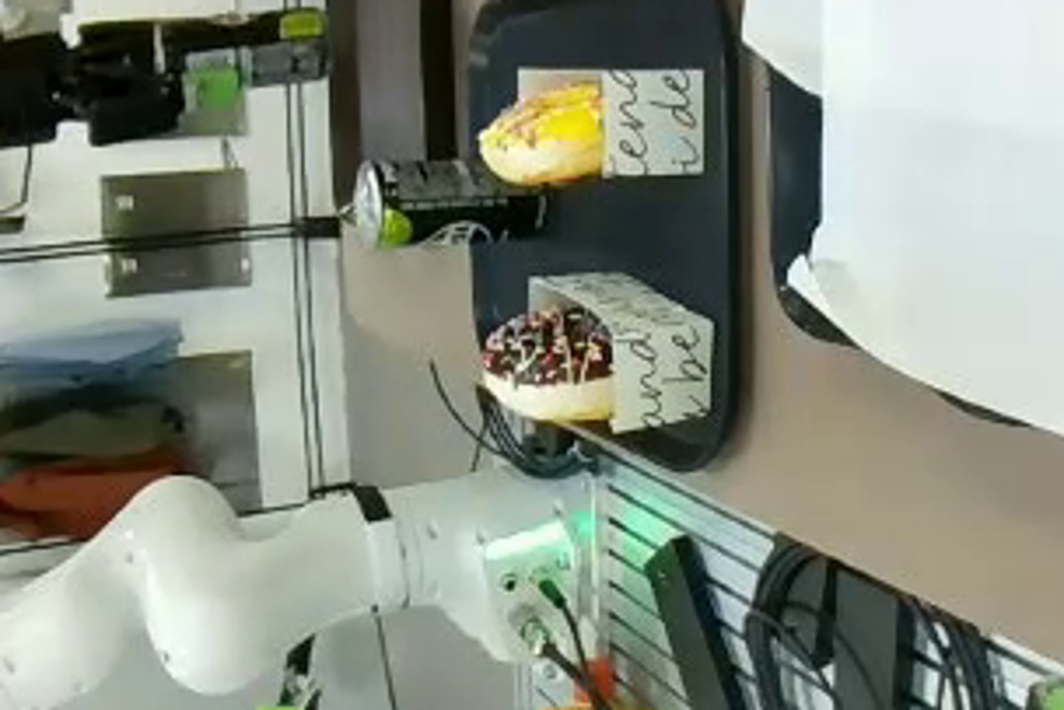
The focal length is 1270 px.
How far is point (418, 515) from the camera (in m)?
1.170
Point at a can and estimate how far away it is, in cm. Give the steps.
Pixel: (446, 201)
Endpoints: (351, 206), (543, 197)
Apparent size = sqrt((543 - 351)^2 + (206 - 197)^2) = 192 px
Physical size ≈ 12.0 cm
Depth = focal length * physical size / apparent size = 1270 * 12.0 / 192 = 79.4 cm
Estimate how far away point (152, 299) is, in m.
4.366
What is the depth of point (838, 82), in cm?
47.5
